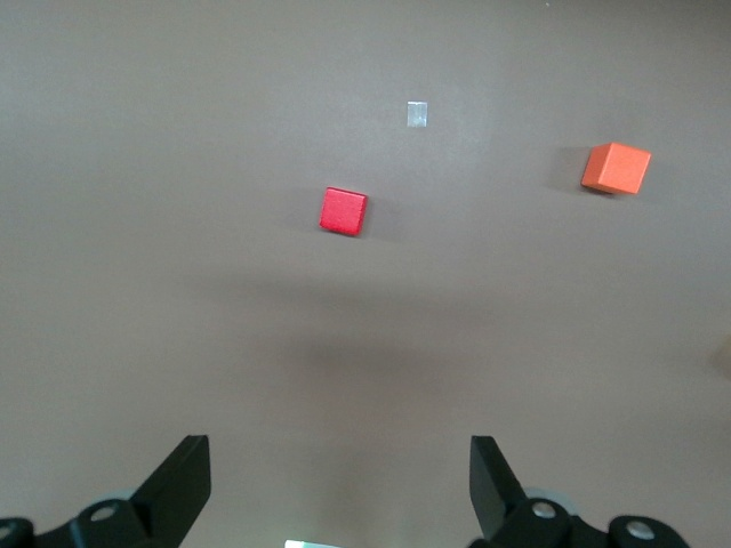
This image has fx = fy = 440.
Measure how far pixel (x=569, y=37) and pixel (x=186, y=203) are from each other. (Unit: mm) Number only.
521
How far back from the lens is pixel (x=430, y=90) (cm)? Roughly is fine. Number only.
54
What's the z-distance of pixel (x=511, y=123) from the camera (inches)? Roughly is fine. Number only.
22
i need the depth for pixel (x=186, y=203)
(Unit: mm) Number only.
583
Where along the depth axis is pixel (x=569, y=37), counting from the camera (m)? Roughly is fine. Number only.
0.53
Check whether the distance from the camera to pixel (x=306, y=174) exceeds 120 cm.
No
